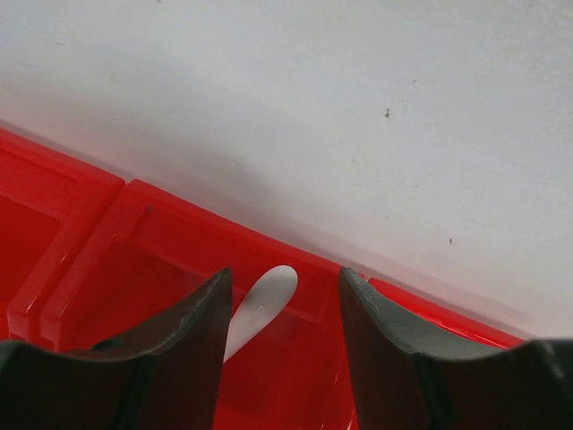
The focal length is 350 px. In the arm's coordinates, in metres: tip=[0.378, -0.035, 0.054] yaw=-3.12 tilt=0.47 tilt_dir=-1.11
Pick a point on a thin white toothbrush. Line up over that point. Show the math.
Thin white toothbrush: at (271, 291)
Going straight down, the gripper lands at: (285, 259)
Gap right in the image ≈ 0.000 m
Gap up in the image ≈ -0.002 m
Image right, in the arm's axes = (cos(yaw), sin(yaw)) = (cos(-3.12), sin(-3.12)) = (-1.000, -0.022)
Image up, in the arm's axes = (-sin(yaw), cos(yaw)) = (0.022, -1.000)
Move = gap right · image right + gap up · image up = 0.000 · (-1.000, -0.022) + (-0.002) · (0.022, -1.000) = (0.000, 0.002) m
Target = tip + move = (0.378, -0.035) + (0.000, 0.002) = (0.378, -0.033) m
Length of the move = √(0.000² + 0.002²) = 0.002 m
Lined up before the move (within 0.02 m)? 0.002 < 0.02, so yes
